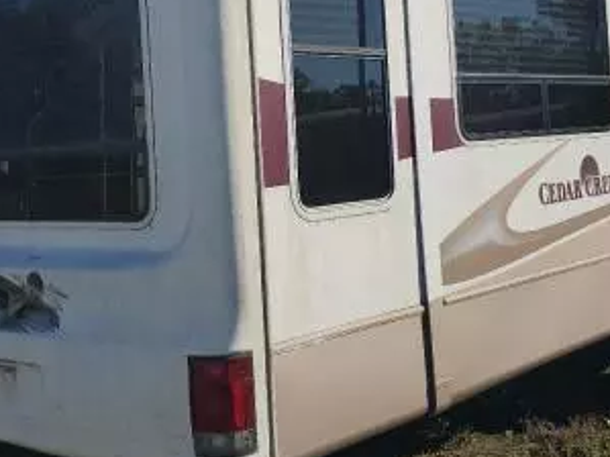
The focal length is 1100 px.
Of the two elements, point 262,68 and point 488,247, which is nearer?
point 262,68

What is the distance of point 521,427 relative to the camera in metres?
5.71

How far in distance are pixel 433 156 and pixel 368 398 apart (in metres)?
0.94

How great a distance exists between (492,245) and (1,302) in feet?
6.35

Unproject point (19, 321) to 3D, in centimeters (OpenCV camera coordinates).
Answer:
(-106, 34, 418)

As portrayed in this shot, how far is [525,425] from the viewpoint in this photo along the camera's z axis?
5.66 metres

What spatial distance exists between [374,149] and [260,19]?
70 cm

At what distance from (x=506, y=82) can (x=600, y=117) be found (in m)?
0.81

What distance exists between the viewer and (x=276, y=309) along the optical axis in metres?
3.57

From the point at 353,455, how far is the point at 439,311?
1.44m

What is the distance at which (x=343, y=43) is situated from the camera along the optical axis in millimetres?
3838

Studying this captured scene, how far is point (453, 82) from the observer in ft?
14.1

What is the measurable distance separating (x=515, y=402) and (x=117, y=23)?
340 centimetres

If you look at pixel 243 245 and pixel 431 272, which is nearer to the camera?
pixel 243 245

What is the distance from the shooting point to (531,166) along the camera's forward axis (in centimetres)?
470

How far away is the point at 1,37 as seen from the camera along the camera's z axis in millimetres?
4407

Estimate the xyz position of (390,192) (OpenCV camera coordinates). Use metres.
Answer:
(0.31, -0.13, 4.00)

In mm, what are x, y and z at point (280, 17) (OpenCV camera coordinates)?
(-81, -695, 3595)

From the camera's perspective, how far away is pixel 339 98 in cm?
383

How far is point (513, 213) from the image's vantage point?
15.0 feet

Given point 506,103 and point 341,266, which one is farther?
point 506,103
